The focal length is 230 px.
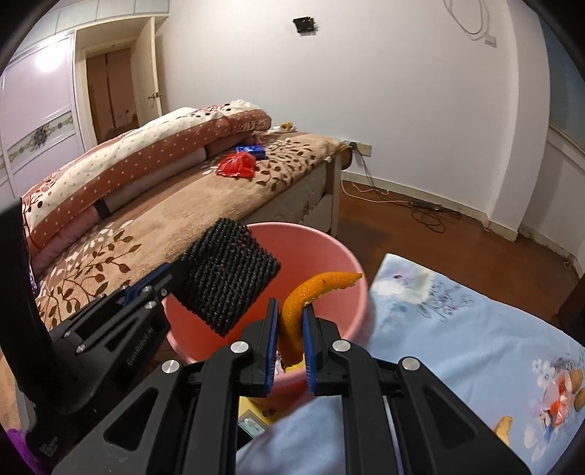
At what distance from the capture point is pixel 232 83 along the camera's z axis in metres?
1.59

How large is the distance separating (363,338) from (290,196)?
468mm

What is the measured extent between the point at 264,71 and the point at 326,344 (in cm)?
199.0

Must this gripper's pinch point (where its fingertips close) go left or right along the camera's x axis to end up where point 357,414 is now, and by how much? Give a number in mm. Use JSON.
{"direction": "right", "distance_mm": 17}

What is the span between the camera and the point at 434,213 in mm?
1287

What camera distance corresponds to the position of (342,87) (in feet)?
4.08

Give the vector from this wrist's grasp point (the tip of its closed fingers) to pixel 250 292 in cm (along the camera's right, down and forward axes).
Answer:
(-3.7, 0.3, 6.5)

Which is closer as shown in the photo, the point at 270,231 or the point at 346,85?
the point at 270,231

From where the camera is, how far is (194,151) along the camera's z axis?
0.54 metres

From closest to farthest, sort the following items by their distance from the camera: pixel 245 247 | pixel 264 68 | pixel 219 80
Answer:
pixel 245 247, pixel 264 68, pixel 219 80

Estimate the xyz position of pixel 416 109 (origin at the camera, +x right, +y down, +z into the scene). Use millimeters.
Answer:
(811, -898, 1084)

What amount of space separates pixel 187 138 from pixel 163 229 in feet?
0.93

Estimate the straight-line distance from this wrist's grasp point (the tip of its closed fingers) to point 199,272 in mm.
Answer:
95

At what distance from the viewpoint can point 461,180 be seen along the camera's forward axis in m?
1.17

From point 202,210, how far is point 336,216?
28.82 inches

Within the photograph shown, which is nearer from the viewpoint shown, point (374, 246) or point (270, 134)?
point (270, 134)

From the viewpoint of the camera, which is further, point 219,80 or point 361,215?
point 219,80

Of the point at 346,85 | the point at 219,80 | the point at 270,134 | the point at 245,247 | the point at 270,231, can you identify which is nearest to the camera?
the point at 245,247

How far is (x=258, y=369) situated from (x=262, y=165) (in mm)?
553

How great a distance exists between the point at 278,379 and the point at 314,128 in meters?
1.74

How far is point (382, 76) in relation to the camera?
1056 millimetres

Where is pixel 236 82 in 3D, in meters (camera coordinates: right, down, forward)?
(-0.485, -1.476, 1.568)

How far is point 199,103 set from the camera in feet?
6.19

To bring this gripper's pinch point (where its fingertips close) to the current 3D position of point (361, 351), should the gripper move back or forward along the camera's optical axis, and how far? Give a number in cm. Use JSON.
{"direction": "back", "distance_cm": 5.6}

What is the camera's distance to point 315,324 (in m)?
0.09

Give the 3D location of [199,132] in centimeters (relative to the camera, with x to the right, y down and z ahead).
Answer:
(-24.4, -30.9, 50.7)

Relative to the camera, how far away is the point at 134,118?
231.7 cm
